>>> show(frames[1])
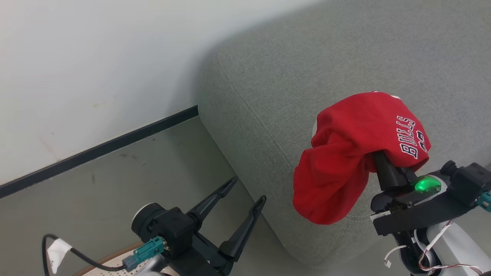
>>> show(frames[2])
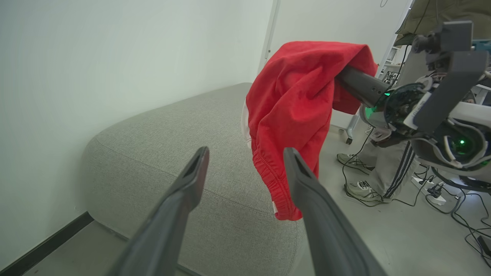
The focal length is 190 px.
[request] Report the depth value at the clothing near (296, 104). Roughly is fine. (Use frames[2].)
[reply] In camera coordinates, the clothing near (296, 104) has a depth of 195 mm.
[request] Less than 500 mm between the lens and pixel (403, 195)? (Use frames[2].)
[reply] no
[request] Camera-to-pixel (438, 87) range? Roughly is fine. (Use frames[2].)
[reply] Seen from the camera, pixel (438, 87) lies at a depth of 150 mm.
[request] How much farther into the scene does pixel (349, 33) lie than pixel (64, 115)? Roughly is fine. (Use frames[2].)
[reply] The extra depth of pixel (349, 33) over pixel (64, 115) is 812 mm.
